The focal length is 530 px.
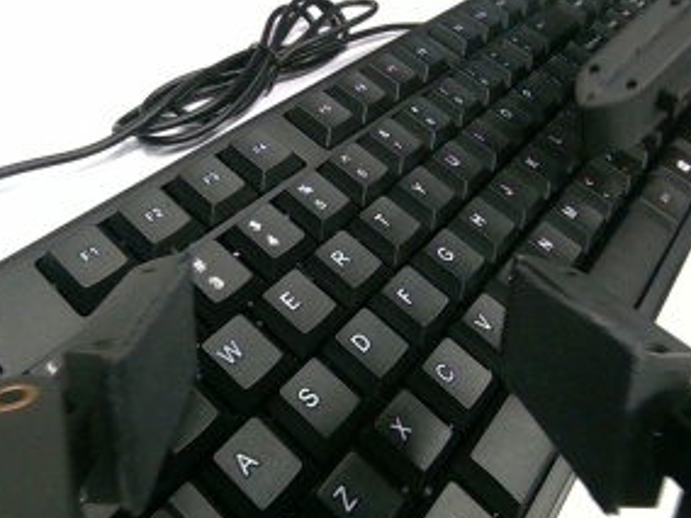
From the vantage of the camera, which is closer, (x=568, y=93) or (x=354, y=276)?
(x=354, y=276)

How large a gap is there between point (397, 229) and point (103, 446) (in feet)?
0.328

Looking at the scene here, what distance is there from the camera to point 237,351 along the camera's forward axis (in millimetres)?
115

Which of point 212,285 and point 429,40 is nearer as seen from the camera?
point 212,285

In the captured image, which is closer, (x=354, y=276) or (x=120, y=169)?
(x=354, y=276)

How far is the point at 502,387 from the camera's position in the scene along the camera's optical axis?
0.437 feet

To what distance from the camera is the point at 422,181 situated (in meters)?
0.161

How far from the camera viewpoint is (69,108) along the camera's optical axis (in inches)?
6.81

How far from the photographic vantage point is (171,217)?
5.11 inches

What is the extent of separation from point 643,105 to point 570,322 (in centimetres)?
9.9

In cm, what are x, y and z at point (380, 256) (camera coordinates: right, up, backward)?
(0.9, 0.1, -14.6)

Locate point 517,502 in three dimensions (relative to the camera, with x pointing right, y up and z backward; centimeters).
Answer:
(3.6, -5.1, -11.4)

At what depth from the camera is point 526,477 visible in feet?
0.387

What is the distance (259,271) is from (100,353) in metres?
0.072

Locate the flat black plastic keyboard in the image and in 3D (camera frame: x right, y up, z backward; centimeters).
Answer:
[361, 268], at (0.4, -0.2, -13.7)

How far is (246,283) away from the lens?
126 mm

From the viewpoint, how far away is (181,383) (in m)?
0.087

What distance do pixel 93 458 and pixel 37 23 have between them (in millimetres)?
196
